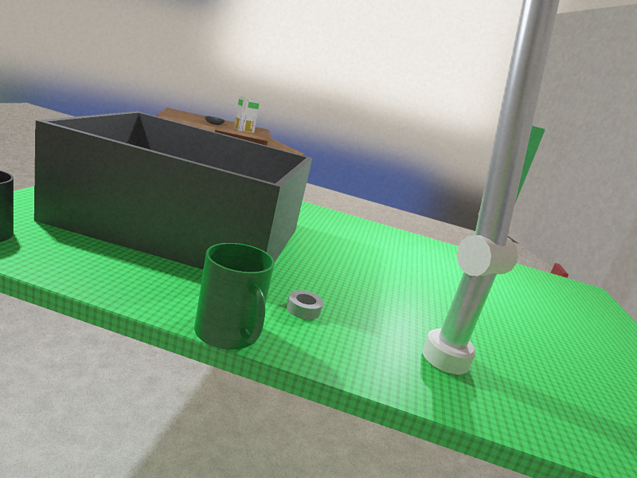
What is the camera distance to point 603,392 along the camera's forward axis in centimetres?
67.4

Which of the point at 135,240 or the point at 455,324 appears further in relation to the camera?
the point at 135,240

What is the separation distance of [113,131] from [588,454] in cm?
94.3

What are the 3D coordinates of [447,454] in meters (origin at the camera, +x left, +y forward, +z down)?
(-0.511, 1.779, 0.857)

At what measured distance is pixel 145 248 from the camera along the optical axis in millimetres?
741

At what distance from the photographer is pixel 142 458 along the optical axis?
144.5 centimetres

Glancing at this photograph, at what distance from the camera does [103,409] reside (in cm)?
159.0

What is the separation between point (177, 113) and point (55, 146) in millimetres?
1918

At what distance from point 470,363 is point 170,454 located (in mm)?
1234

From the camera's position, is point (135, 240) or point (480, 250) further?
point (135, 240)

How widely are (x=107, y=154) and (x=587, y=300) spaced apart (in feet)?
3.443

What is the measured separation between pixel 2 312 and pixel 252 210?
5.958ft

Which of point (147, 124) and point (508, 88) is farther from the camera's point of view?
point (147, 124)

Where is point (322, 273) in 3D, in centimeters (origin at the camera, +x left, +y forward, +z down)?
(-0.7, 83.3, 6.4)

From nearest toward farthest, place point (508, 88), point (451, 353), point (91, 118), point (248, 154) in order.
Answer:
point (508, 88) < point (451, 353) < point (91, 118) < point (248, 154)

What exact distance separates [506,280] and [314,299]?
0.556m

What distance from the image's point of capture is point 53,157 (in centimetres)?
71.4

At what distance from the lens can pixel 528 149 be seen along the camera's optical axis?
2.045 meters

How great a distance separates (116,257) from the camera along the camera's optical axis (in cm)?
70.6

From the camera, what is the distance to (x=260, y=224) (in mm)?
697

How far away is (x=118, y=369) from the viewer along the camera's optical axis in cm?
178.9

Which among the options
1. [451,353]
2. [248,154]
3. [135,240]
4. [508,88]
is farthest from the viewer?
[248,154]

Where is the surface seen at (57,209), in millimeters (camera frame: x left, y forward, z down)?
(433, 743, -50)
